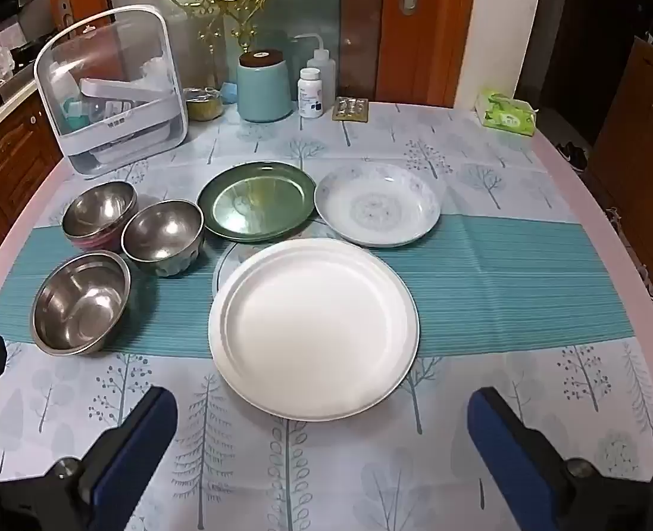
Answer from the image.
(1) quick q: the large white plate located at (316, 329) farther from cam than the green plate located at (256, 201)? True or false?
Solution: False.
(2) Range to the smaller steel bowl located at (164, 236) in centimetres? No need to be exact.
Solution: 44
(3) From this vantage point, how far off is the patterned deep plate located at (378, 210) in centimetres? No need to be exact.
Solution: 52
(4) Please give distance of the large white plate located at (316, 329) from the patterned deep plate located at (378, 210). Answer in centimetres. No need to be exact.
Solution: 21
(5) Camera-to-point (522, 384) range in centimetres? No need to be exact.
Solution: 35
(6) Can you see whether the wide steel bowl located at (84, 302) or point (538, 511) is farther from the camera?
Solution: wide steel bowl located at (84, 302)
(7) The round table located at (540, 273) is how far from the camera in centimetres? No need to be exact.
Solution: 45
